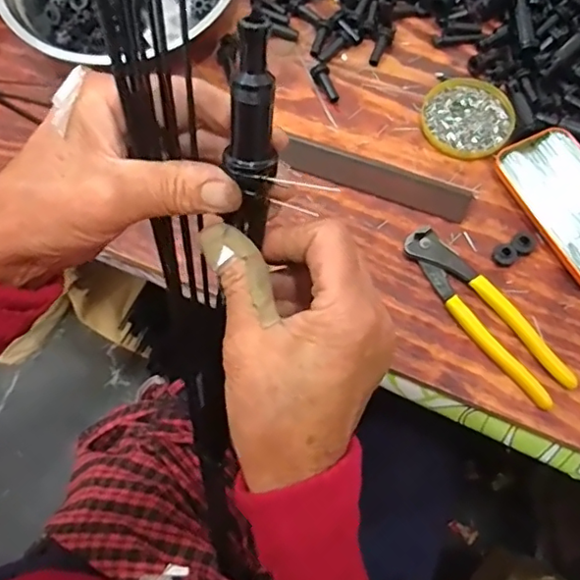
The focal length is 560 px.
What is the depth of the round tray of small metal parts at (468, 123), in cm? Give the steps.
Edges: (420, 118), (516, 118)
Physical span across the view ≈ 8.9 cm
Span in pixels = 516 - 420 = 96 px
Distance = focal length · physical span / span in pixels = 560 · 8.9 / 96 = 51.9 cm
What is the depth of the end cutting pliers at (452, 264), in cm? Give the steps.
Edges: (407, 237), (551, 403)
Physical span across the view ≈ 17.3 cm
Span in pixels = √((551 - 407)² + (403 - 237)²) = 220 px
Distance = focal length · physical span / span in pixels = 560 · 17.3 / 220 = 44.0 cm
